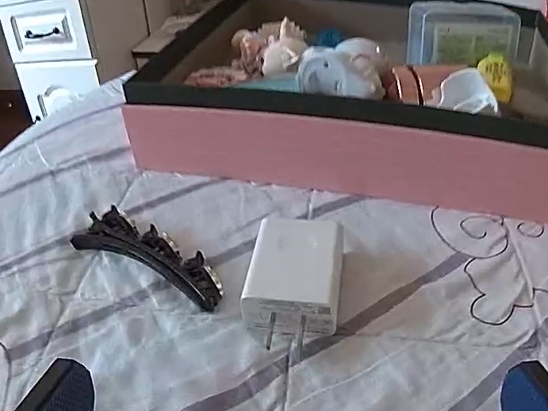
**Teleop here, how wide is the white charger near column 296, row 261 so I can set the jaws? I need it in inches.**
1.5

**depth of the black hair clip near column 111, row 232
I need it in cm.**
24.1

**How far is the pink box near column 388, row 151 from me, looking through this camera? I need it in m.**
0.252

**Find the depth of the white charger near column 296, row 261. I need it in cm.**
21.1

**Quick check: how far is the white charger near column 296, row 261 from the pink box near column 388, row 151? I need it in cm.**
8.4

